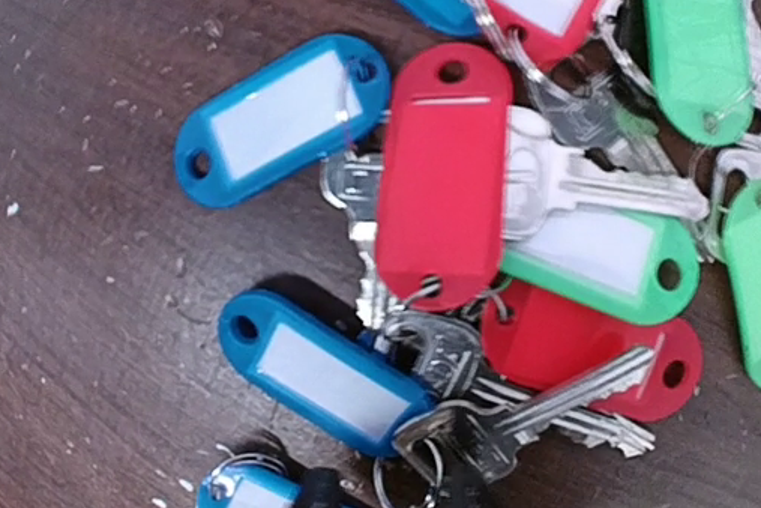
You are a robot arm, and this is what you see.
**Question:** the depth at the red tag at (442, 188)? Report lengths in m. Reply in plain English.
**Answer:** The distance between the lens and the red tag at (442, 188) is 0.085 metres.

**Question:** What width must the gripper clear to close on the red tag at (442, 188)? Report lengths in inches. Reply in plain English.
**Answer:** The red tag at (442, 188) is roughly 0.8 inches across.

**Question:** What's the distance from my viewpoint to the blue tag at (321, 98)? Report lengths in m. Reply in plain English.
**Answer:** Looking through the camera, the blue tag at (321, 98) is about 0.094 metres away.

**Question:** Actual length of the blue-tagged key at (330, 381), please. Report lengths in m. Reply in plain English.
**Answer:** Physically, the blue-tagged key at (330, 381) is about 0.042 metres in length.

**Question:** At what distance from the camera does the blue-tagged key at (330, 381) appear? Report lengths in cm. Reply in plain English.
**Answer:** The distance between the lens and the blue-tagged key at (330, 381) is 9.6 centimetres.

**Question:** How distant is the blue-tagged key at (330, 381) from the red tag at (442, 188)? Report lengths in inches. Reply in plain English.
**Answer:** The 3D distance between the red tag at (442, 188) and the blue-tagged key at (330, 381) comes to 1.7 inches.

